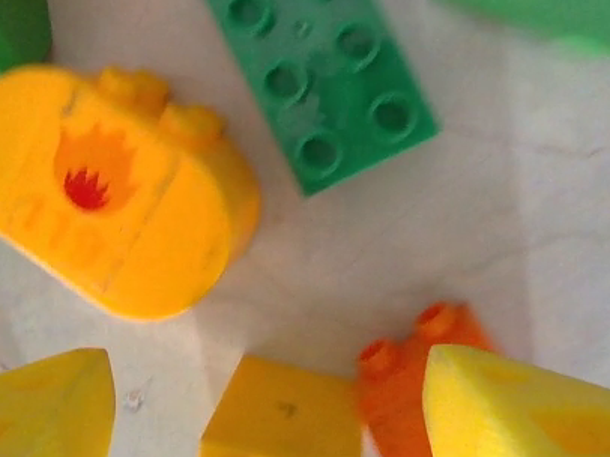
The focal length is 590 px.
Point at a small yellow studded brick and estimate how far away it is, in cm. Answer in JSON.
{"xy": [280, 447], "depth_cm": 11.6}
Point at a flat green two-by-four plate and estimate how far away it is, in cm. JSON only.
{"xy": [308, 21], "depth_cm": 11.9}
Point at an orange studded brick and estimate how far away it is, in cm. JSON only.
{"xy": [403, 387], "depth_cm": 12.6}
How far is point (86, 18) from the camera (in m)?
0.149
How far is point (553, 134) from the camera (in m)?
0.131
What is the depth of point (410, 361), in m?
0.128
